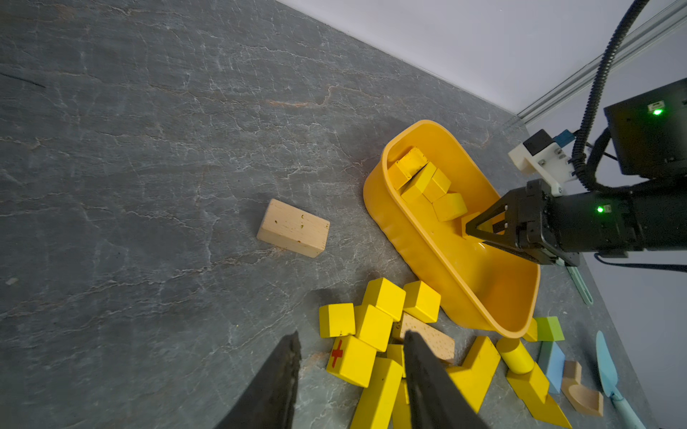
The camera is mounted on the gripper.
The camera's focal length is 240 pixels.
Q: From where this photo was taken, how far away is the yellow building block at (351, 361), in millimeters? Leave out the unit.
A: 200
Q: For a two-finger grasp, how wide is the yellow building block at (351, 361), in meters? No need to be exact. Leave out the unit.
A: 0.04
